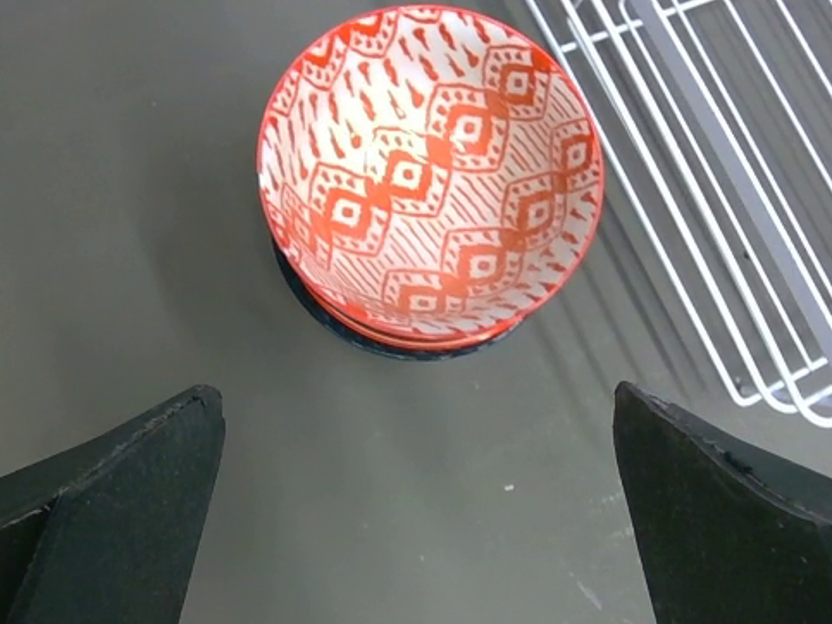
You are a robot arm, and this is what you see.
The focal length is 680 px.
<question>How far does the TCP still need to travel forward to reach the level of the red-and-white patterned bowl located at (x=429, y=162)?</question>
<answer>About 140 mm.</answer>
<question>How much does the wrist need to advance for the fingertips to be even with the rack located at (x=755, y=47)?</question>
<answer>About 272 mm.</answer>
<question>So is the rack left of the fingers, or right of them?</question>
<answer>Right.</answer>
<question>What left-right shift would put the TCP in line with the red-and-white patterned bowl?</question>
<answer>Right by 6 mm.</answer>
